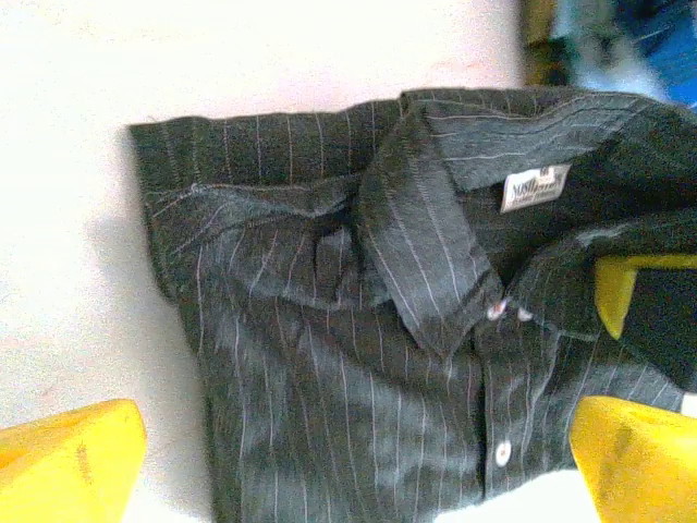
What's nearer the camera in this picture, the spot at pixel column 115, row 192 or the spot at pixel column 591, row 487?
the spot at pixel column 591, row 487

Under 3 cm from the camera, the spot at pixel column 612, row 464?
no

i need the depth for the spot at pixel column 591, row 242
~19.8 cm

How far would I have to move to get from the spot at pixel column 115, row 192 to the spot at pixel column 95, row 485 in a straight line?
~11.1 cm

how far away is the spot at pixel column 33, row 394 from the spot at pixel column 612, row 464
~16.6 cm

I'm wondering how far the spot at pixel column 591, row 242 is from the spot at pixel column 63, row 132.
~22.2 cm

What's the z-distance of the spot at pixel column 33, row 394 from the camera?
~14.1 cm

